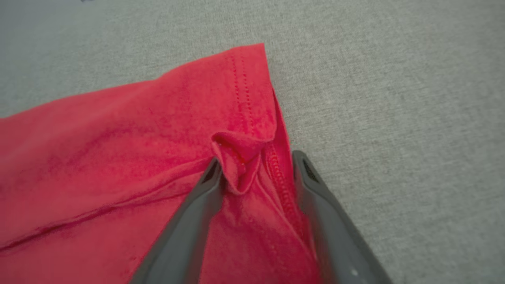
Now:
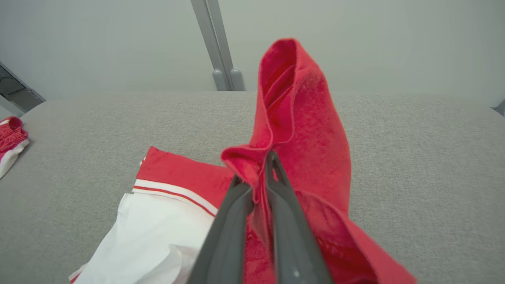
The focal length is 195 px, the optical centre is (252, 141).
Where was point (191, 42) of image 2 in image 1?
out of view
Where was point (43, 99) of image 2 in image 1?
out of view
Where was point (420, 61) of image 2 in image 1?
out of view
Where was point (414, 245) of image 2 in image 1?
[399, 153]
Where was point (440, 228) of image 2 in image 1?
[439, 106]
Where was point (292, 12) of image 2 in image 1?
out of view
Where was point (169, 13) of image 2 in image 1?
out of view
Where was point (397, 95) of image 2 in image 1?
out of view
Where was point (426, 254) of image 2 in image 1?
[425, 164]
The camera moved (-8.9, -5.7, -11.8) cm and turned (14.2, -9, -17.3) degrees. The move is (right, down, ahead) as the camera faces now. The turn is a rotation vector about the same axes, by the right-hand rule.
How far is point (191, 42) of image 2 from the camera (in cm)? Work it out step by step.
Match in image 1: out of view, so can't triangulate
Depth ≈ 64.0 cm
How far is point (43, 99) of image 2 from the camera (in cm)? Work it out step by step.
Match in image 1: out of view, so can't triangulate
Depth ≈ 98.3 cm
